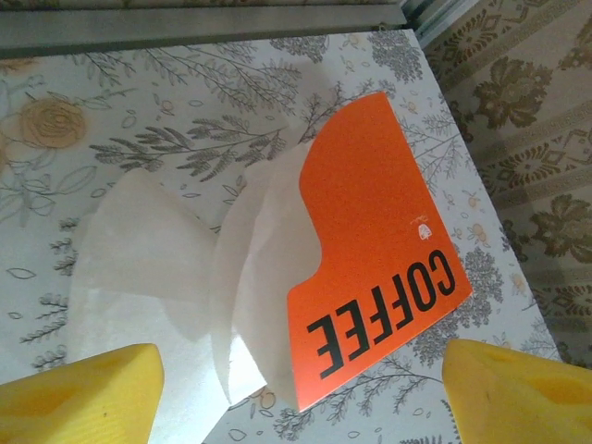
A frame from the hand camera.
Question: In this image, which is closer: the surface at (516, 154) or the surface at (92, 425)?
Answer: The surface at (92, 425)

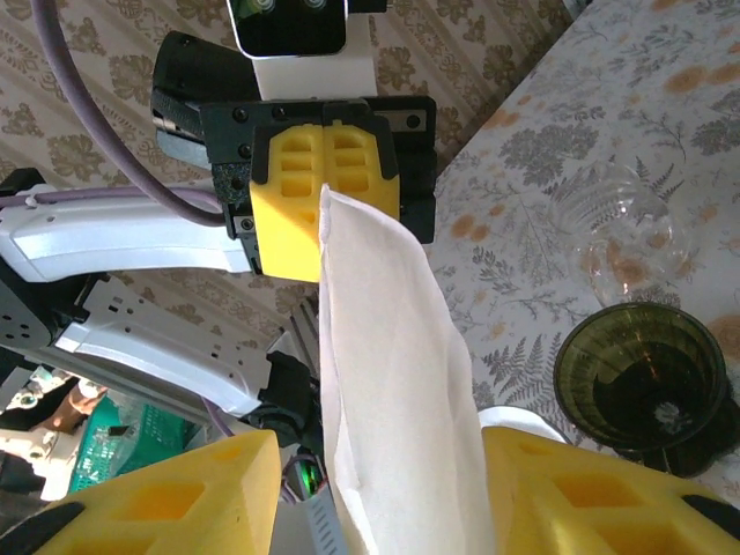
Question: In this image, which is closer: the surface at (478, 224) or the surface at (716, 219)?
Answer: The surface at (716, 219)

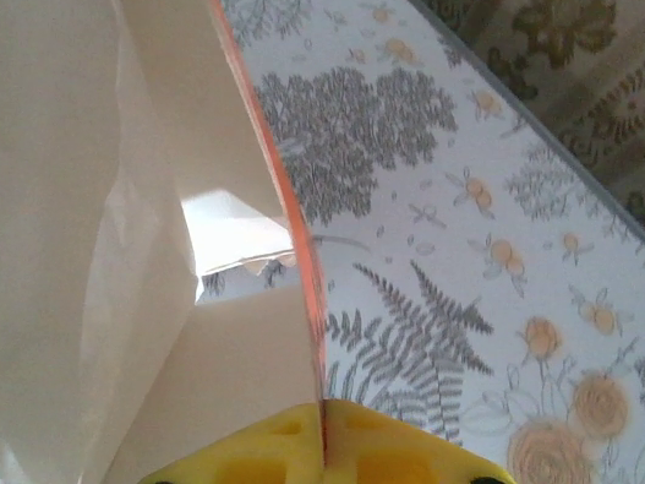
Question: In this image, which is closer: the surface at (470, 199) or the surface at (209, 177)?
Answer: The surface at (209, 177)

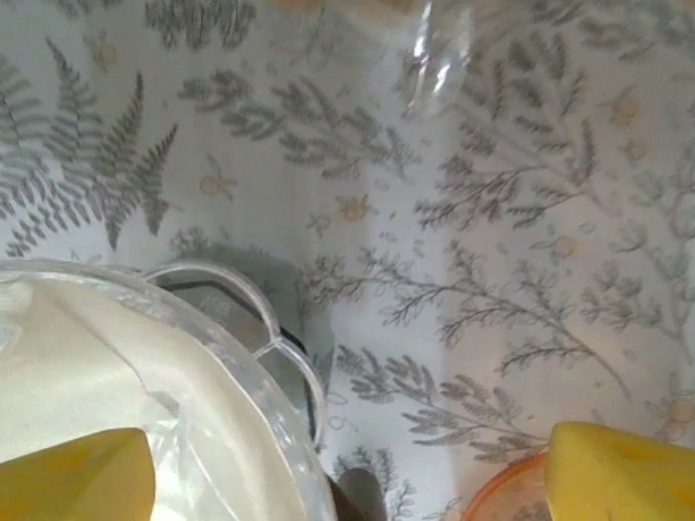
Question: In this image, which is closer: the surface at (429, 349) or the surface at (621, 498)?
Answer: The surface at (621, 498)

